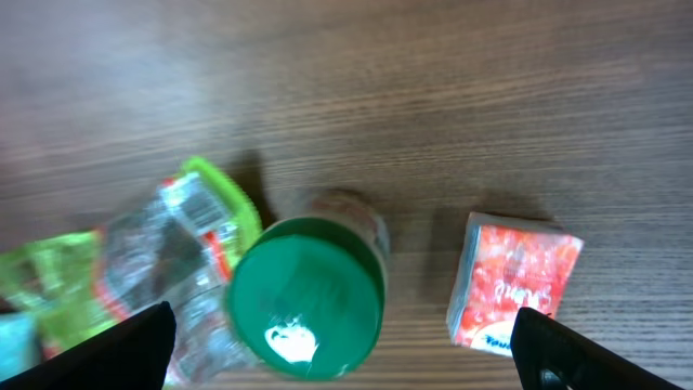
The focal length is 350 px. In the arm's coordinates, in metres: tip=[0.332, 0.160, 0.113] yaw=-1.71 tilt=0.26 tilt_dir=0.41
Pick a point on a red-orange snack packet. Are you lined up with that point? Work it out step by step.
Red-orange snack packet: at (521, 254)
Where the gripper would land: (359, 256)
Error right in the picture: about 0.078 m
Error up in the picture: about -0.012 m
Picture right, in the arm's axes = (cos(yaw), sin(yaw)) = (cos(-1.71), sin(-1.71)) = (-0.139, -0.990)
Picture up, in the arm's axes = (-sin(yaw), cos(yaw)) = (0.990, -0.139)
Move = error right * picture right + error up * picture up = 0.078 * (-0.139, -0.990) + (-0.012) * (0.990, -0.139) = (-0.023, -0.076) m
New position = tip + move = (0.332, 0.160) + (-0.023, -0.076) = (0.309, 0.084) m
Length of the move = sqrt((-0.023)^2 + (-0.076)^2) = 0.079 m
Lined up (within 0.02 m)? 0.079 >= 0.02, so no
